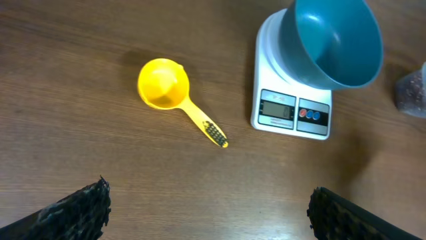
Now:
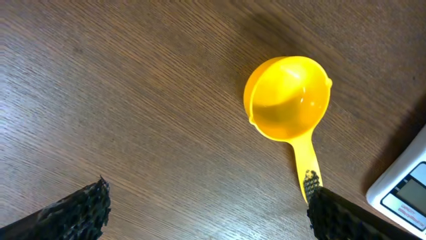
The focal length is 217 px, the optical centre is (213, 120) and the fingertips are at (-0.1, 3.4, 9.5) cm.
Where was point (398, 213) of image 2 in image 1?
[272, 124]
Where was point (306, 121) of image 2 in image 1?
[183, 92]
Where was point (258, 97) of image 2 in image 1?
[149, 93]
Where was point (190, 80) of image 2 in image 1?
[104, 101]
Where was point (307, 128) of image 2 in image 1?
[185, 95]
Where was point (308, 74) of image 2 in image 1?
[168, 68]
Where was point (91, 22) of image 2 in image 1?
[22, 91]
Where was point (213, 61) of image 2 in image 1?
[113, 85]
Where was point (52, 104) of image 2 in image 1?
[7, 154]
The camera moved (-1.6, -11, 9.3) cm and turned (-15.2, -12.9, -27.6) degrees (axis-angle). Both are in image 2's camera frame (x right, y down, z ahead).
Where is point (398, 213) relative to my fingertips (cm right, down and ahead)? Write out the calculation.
Match in image 1: (272, 124)
Lens distortion: small
Corrected for the turn = (272, 124) rotated by (15.2, 12.9, 27.6) degrees = (333, 108)
Shift in y = 108 - 213 = -105 px
Pixels from centre = 108 - 120 = -12 px
Depth = (focal length * move down - pixels from centre * move ahead) / shift = (217 * (-11) - (-12) * 9.3) / (-105) = (-2387 - (-111.6)) / (-105) = -2275.4 / (-105) = 21.7 cm
Right of the camera ~ 18.8 cm
Down from the camera ~ 9.4 cm
Offset = (right, down, depth) - fingertips = (18.8, 9.4, 21.7) - (-0.1, 3.4, 9.5) = (18.9, 6.0, 12.2) cm
Between the fingers? no
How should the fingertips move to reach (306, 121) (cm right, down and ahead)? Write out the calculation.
Match in image 1: (183, 92)
Lens distortion: small
Corrected for the turn = (183, 92) rotated by (15.2, 12.9, 27.6) degrees = (262, 32)
Shift in y = 32 - 121 = -89 px
Pixels from centre = 32 - 120 = -88 px
Depth = (focal length * move down - pixels from centre * move ahead) / shift = (217 * (-11) - (-88) * 9.3) / (-89) = (-2387 - (-818.4)) / (-89) = -1568.6 / (-89) = 17.6 cm
Right of the camera = (x - centre x) * depth / focal length = (306 - 213) * 17.6 / 217 = 7.5 cm
Down from the camera = (y - centre y) * depth / focal length = (121 - 120) * 17.6 / 217 = 0.1 cm
Offset = (right, down, depth) - fingertips = (7.5, 0.1, 17.6) - (-0.1, 3.4, 9.5) = (7.6, -3.3, 8.1) cm
Between the fingers? no
